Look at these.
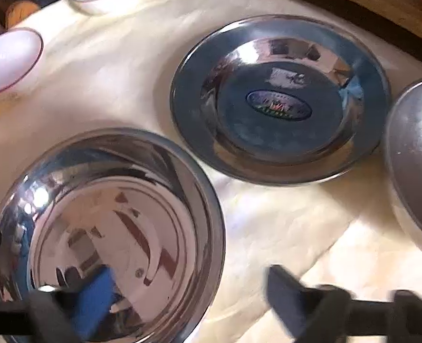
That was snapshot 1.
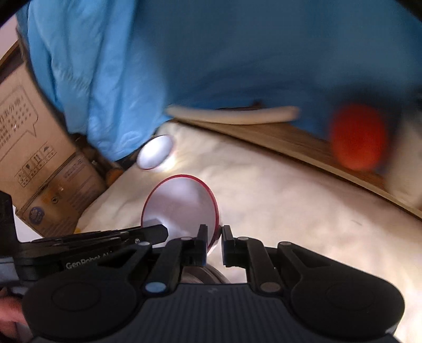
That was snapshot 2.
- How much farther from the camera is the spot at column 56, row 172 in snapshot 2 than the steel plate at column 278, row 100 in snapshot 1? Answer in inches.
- 1.6 inches.
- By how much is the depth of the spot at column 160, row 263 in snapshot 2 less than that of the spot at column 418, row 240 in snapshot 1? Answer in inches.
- 3.6 inches.
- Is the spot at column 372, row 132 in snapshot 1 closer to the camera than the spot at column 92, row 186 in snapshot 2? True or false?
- True.
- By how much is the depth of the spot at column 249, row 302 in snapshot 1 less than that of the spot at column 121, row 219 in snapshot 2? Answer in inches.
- 5.1 inches.
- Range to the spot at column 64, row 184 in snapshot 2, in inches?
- 12.9 inches.
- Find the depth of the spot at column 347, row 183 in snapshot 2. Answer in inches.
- 8.3 inches.
